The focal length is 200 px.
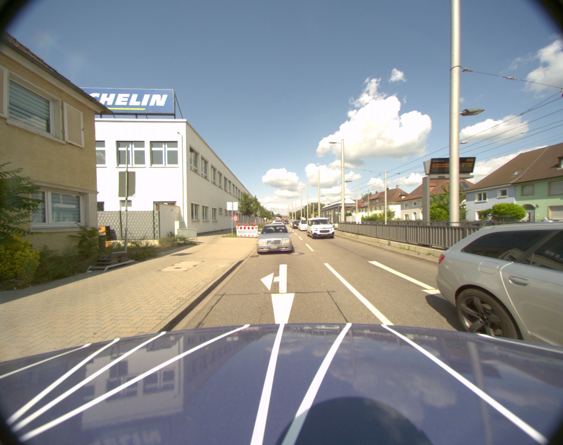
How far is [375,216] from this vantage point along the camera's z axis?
180 ft

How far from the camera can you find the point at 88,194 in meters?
7.52

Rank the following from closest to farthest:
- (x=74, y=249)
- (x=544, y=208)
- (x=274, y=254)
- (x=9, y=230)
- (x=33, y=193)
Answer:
1. (x=9, y=230)
2. (x=33, y=193)
3. (x=74, y=249)
4. (x=274, y=254)
5. (x=544, y=208)

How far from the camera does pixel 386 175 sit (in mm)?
30529

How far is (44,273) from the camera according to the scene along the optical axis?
16.5 feet

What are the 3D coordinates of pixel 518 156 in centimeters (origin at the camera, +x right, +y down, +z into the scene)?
(3567, -1035, 2993)

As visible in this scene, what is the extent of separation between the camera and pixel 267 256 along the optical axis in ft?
30.9

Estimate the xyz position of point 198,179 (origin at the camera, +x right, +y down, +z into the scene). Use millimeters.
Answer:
(-8281, -4456, 19439)

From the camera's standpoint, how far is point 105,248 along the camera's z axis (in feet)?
24.1

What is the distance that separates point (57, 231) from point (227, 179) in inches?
1034

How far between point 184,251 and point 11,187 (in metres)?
6.18

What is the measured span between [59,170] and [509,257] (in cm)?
1134

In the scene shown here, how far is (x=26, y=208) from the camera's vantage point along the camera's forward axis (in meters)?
5.47

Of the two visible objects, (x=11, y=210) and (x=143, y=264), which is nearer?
(x=11, y=210)

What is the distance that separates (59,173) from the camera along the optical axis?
651cm

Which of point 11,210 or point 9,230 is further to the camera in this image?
point 9,230

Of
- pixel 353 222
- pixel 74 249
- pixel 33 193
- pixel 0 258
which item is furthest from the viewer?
pixel 353 222

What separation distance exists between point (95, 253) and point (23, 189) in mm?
2884

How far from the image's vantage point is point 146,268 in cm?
674

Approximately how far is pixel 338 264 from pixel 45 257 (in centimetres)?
931

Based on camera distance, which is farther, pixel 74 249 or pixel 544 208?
pixel 544 208

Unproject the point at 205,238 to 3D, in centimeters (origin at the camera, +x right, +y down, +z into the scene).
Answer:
(-707, 121, 1808)

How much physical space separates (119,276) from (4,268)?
6.67 feet
